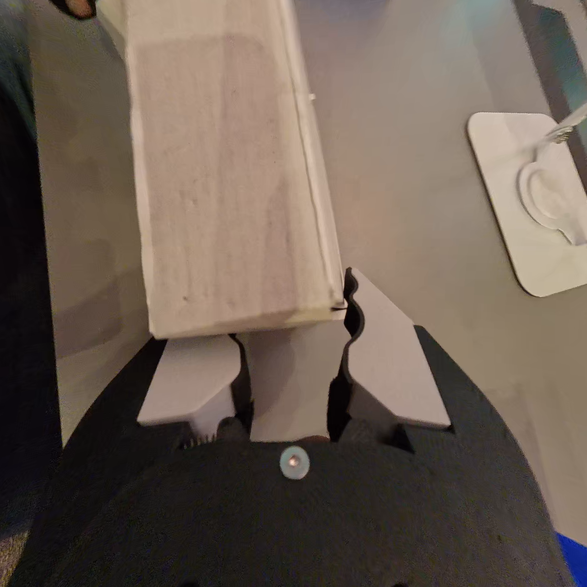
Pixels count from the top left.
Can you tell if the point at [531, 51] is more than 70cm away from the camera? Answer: No.
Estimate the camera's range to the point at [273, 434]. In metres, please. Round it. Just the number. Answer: 0.18
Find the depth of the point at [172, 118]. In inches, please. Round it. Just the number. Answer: 3
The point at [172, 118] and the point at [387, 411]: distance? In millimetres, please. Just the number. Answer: 103
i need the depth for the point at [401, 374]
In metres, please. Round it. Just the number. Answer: 0.07
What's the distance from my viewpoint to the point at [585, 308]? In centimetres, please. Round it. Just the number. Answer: 29
